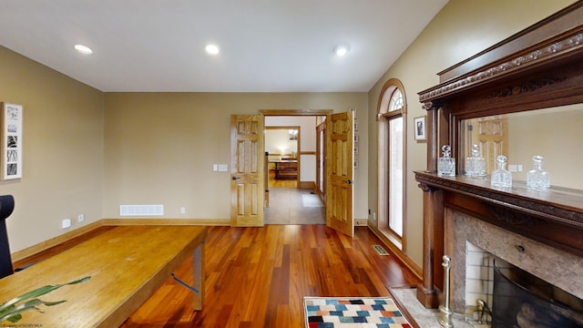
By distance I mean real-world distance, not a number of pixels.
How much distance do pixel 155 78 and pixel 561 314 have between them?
4.95 metres

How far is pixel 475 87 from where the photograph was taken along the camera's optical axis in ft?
4.88

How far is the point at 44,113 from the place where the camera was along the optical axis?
132 inches

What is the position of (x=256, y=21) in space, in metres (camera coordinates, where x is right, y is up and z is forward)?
(-0.35, 1.44, 2.40)

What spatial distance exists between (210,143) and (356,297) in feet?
11.6

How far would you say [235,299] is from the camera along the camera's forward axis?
7.29 ft

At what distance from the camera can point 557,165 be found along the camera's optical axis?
120cm

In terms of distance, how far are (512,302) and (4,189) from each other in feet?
16.7

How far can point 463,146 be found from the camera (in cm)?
181

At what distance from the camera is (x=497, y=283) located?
1.57 meters

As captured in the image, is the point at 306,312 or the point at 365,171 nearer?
the point at 306,312

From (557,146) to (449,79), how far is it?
75 centimetres

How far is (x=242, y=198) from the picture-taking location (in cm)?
444

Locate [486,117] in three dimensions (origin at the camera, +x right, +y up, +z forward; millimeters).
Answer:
(1313, 309, 1594)

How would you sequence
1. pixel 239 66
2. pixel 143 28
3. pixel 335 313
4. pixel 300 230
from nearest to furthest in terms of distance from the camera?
pixel 335 313 → pixel 143 28 → pixel 239 66 → pixel 300 230

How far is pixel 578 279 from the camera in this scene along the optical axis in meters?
1.04

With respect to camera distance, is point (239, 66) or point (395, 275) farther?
point (239, 66)

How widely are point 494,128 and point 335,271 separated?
206 centimetres

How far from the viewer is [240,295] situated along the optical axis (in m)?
2.28

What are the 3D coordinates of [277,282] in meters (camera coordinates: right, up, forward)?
(-0.15, -1.26, 2.51)

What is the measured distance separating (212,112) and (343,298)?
12.3 ft

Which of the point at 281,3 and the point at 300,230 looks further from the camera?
the point at 300,230

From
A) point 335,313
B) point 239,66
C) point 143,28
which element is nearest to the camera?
point 335,313
